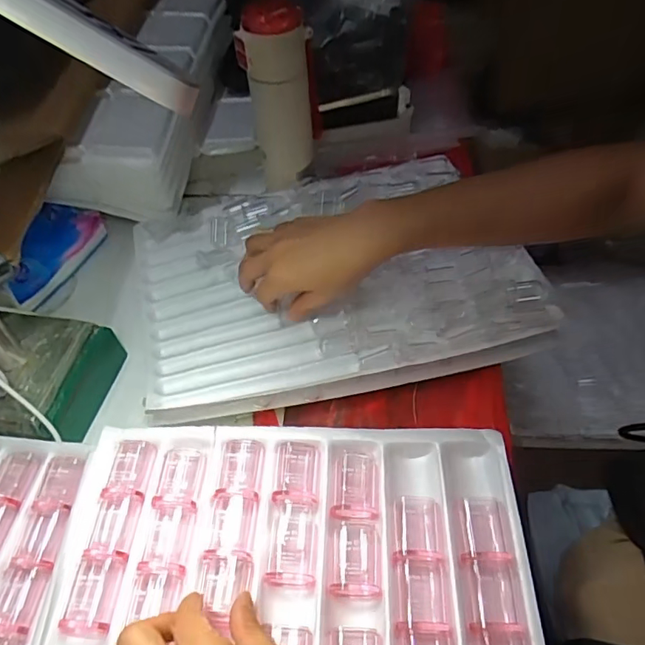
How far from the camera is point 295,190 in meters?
0.63

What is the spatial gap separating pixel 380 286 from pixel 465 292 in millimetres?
81

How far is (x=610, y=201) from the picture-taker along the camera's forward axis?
14.82 inches

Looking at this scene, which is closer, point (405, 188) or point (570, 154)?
point (570, 154)

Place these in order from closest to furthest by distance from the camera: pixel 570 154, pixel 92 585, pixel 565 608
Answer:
pixel 92 585 → pixel 565 608 → pixel 570 154

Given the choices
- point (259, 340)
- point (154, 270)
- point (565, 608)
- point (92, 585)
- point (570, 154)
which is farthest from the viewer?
point (154, 270)

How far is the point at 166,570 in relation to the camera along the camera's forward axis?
0.998ft

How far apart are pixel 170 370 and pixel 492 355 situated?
29.3 centimetres

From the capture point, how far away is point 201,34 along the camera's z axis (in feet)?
2.57

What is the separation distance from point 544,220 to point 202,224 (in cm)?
37.0

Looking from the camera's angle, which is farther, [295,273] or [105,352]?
[105,352]

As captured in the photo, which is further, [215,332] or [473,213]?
[215,332]

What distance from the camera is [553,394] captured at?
79.3cm

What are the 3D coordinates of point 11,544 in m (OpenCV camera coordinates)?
(-0.232, 0.166, 0.357)

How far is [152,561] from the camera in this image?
305mm

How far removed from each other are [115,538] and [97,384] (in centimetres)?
18.3

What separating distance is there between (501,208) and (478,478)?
199mm

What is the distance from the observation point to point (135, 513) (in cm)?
33.5

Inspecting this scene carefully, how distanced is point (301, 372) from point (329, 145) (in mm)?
374

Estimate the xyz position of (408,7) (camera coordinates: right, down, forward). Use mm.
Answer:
(109, -389, 702)

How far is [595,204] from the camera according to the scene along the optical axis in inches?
14.92

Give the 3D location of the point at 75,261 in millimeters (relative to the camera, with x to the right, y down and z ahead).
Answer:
(-282, -66, 594)

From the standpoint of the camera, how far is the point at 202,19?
0.77 m
